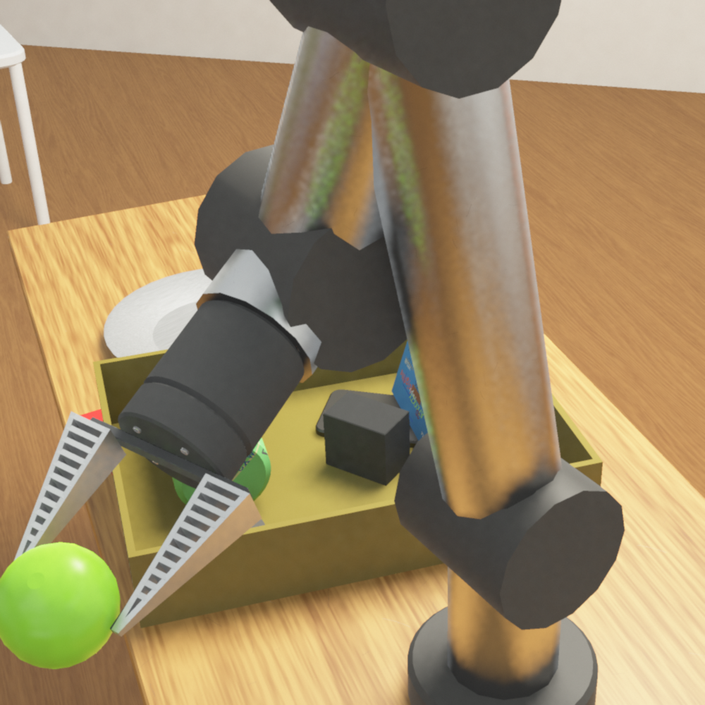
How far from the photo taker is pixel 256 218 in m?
0.752

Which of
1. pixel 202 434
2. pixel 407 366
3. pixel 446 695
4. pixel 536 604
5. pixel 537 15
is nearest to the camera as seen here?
pixel 537 15

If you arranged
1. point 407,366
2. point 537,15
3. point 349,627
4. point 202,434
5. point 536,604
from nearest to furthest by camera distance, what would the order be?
point 537,15
point 202,434
point 536,604
point 349,627
point 407,366

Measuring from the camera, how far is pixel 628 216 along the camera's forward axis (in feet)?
9.890

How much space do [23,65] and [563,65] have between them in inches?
68.20

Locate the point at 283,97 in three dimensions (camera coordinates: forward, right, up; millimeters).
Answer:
(3772, -207, 761)

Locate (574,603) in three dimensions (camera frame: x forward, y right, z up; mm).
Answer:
(851, 149, -169)

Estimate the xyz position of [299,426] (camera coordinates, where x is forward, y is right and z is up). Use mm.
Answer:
(1251, -53, -74)

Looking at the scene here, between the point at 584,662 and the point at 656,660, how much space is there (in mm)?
79

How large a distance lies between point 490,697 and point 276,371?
328 mm

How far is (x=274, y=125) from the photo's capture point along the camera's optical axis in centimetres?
358.4

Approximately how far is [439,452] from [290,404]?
1.640 ft

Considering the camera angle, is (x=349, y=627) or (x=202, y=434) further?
(x=349, y=627)

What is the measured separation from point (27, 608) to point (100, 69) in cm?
361.7

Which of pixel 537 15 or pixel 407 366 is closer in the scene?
pixel 537 15

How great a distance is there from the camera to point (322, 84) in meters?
0.648

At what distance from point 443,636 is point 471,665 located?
6.2cm

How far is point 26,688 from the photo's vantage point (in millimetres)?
1803

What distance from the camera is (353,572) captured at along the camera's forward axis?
1.055 m

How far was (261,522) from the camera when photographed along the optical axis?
3.601ft

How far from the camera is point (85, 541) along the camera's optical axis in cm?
207.2

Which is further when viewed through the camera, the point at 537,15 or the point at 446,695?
the point at 446,695

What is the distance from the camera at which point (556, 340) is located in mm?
2548
